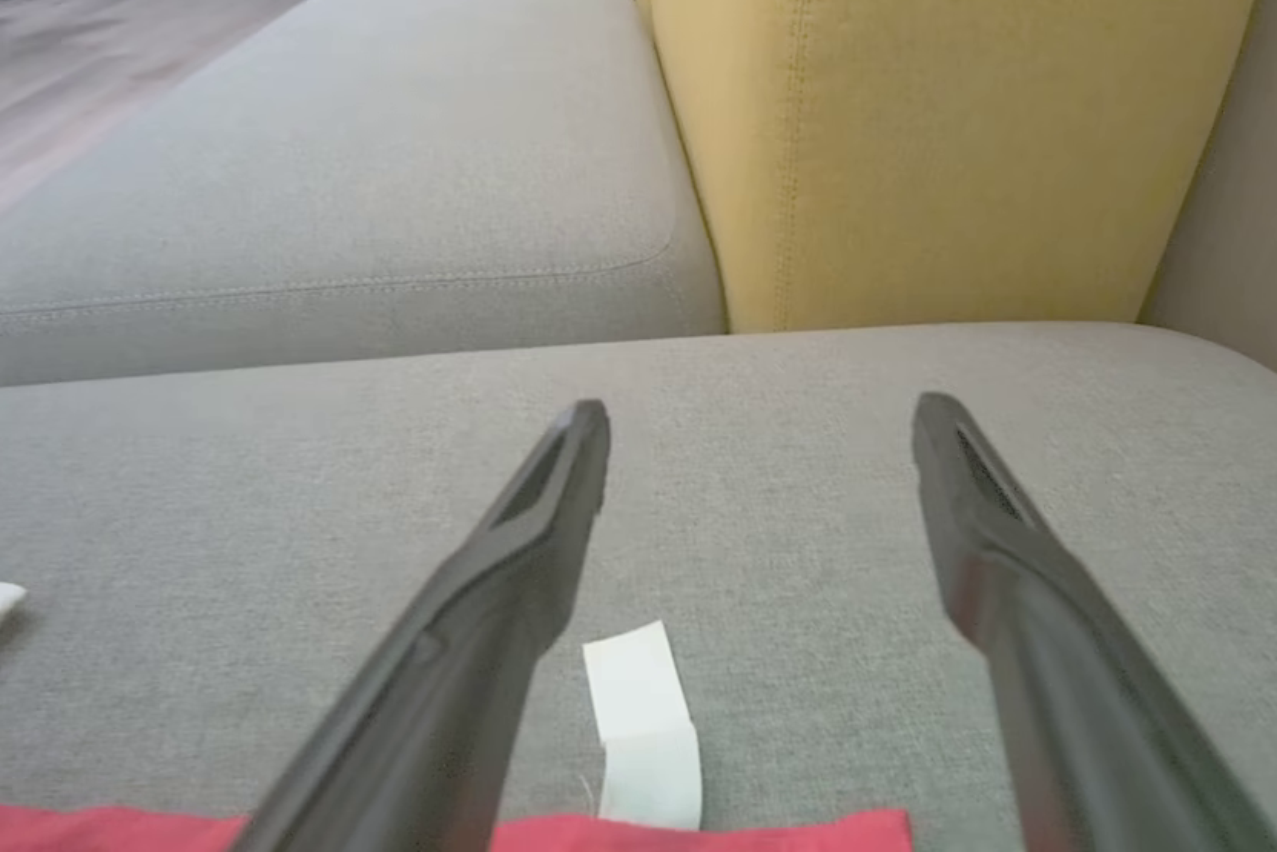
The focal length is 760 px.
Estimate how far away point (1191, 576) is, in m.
0.269
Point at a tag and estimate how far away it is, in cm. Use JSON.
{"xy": [643, 705], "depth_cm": 21.5}
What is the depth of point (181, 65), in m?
2.114
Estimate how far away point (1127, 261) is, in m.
0.526
